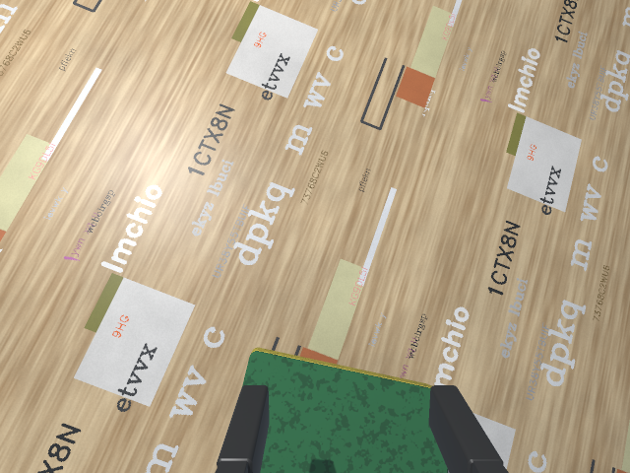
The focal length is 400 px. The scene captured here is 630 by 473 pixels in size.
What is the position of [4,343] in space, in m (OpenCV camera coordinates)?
(-0.161, 0.055, 0.208)

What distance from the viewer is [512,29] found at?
28.9 centimetres

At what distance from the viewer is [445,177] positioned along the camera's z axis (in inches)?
10.15

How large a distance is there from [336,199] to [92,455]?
18.8cm

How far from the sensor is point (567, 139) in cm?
27.5

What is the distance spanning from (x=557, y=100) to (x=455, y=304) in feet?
0.545

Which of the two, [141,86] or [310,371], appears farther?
[141,86]

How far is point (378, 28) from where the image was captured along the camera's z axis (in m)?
0.275

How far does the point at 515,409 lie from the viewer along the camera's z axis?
23.2 cm

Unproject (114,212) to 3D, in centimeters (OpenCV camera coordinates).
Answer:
(-11.4, -1.4, 22.8)

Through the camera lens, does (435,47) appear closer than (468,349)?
No

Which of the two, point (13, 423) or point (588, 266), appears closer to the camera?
point (13, 423)

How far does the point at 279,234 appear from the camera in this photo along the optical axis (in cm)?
23.7

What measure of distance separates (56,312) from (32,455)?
7.0 centimetres

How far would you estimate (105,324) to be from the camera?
21.5cm

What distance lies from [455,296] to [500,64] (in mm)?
168

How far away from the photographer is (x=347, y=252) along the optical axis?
240 mm

